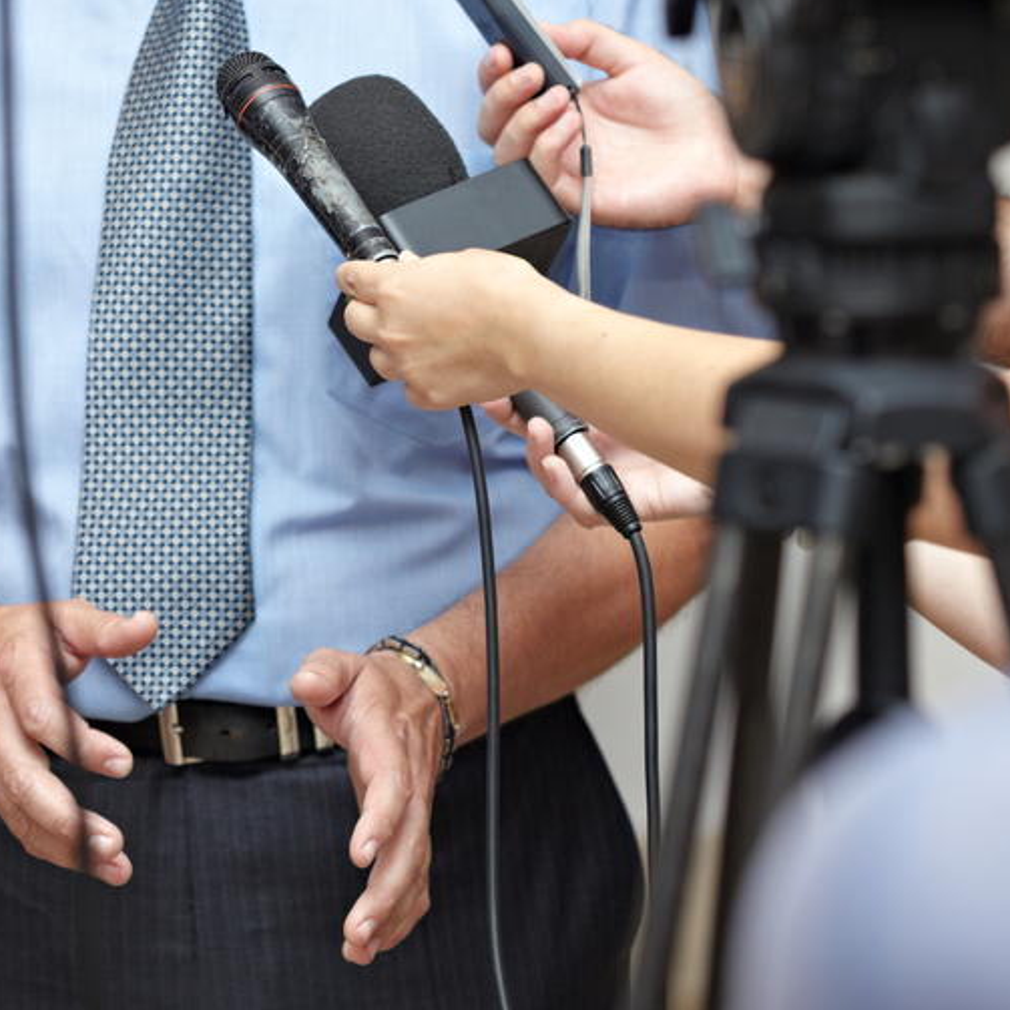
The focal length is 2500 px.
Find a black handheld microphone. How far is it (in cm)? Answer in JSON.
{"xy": [414, 173], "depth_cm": 121.6}
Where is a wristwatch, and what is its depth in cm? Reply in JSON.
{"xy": [432, 687], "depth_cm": 128.5}
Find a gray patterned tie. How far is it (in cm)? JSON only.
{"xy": [175, 314], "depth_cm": 131.4}
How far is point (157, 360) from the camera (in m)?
1.315
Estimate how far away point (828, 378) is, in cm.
90.3
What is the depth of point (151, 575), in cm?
130.2
